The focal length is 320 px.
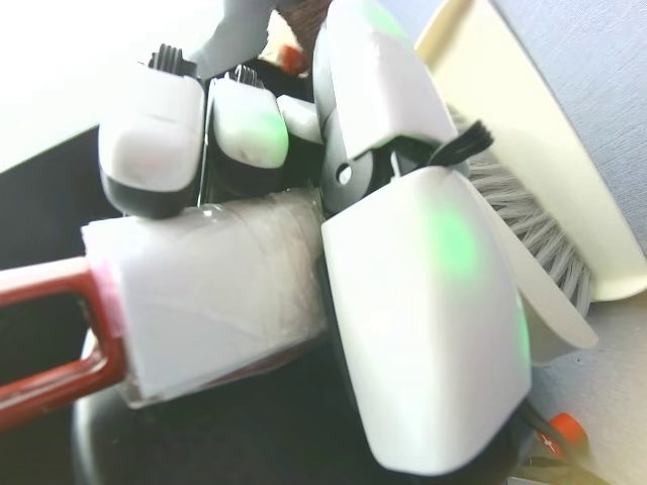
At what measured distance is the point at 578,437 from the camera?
0.300 m
